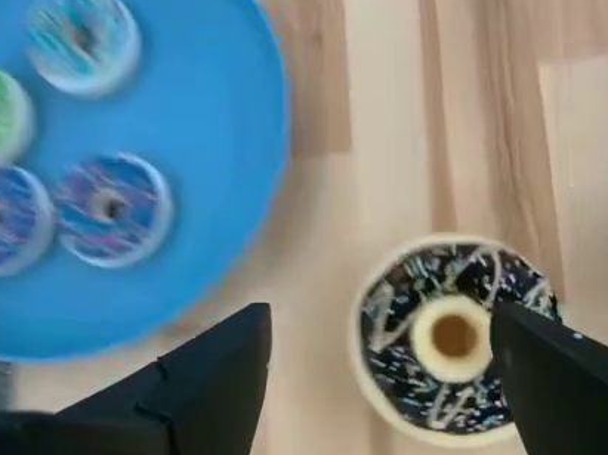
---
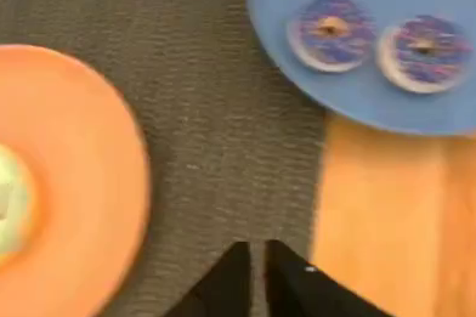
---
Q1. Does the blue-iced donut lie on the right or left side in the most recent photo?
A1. Right

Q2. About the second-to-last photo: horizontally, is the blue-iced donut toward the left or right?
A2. Left

